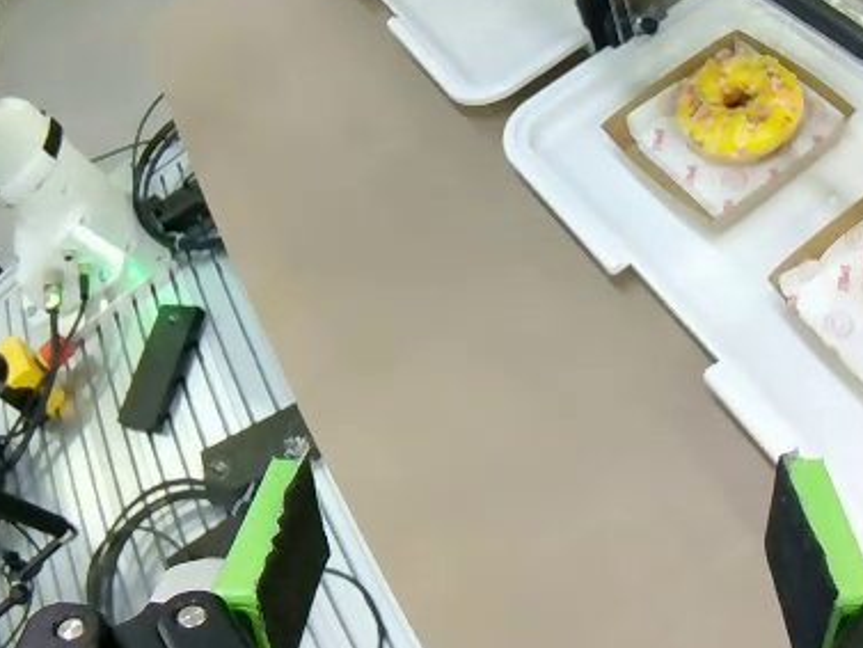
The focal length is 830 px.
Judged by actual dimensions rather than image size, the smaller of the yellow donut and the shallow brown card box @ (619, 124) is the yellow donut.
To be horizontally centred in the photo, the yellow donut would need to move left.
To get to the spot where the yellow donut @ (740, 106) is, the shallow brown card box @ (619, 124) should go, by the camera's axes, 88 mm to the right, 11 mm up and 29 mm back.
